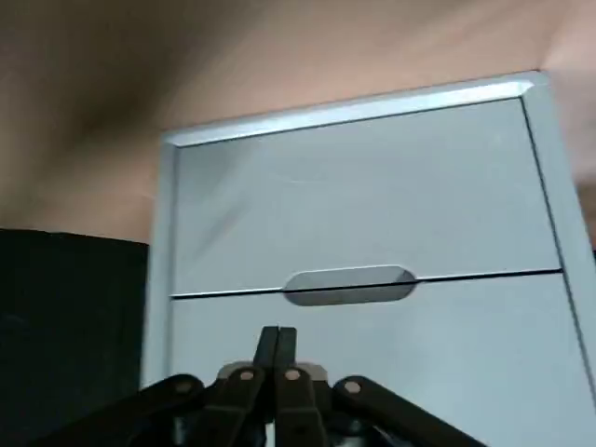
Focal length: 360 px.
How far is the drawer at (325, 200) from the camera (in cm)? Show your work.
True span ~ 32.0 cm
Endpoints: (175, 213), (540, 183)
Apparent span = sqrt((540 - 175)**2 + (213 - 183)**2) = 366 px
Depth = focal length * true span / apparent span = 360 * 32.0 / 366 = 31.5 cm
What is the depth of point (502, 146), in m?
0.30
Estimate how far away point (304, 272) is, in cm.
30.9
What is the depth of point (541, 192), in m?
0.28
